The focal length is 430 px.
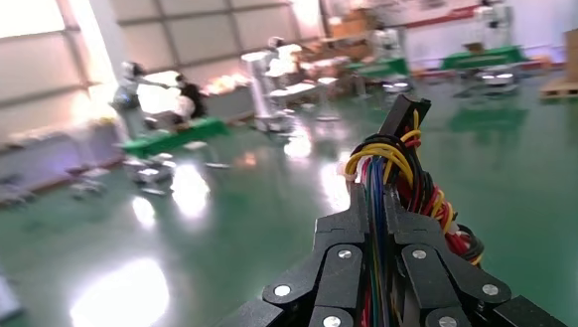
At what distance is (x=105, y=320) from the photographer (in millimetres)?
2522

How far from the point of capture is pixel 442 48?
6995mm

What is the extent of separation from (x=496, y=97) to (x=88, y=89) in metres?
5.840

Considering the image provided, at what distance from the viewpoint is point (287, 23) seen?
8.387 m

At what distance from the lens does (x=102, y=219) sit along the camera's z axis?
4.251 metres

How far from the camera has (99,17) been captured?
20.567ft

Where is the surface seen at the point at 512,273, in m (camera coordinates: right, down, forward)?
(1.144, 0.562, 2.051)

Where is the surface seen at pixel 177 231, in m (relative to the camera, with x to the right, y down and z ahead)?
(-0.876, 0.545, 3.560)

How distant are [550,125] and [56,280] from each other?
4490 mm

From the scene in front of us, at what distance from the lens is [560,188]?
2.800 meters

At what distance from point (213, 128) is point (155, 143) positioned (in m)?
0.997

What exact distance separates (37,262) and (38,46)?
157.05 inches

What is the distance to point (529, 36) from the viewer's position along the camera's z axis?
5972mm

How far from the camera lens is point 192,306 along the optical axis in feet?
8.049

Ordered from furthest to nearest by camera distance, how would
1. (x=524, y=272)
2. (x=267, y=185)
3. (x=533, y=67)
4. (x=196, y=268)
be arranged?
(x=533, y=67)
(x=267, y=185)
(x=196, y=268)
(x=524, y=272)

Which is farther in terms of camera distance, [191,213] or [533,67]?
[533,67]

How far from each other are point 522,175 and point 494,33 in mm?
3891

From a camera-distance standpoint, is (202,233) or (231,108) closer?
(202,233)

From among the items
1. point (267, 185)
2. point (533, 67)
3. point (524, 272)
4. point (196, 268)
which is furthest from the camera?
point (533, 67)

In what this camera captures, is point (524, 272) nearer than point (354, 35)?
Yes

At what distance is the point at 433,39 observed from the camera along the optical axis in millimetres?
7053

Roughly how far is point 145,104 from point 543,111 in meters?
5.278

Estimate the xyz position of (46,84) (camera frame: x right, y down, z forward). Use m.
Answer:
(-3.334, -1.070, 6.558)
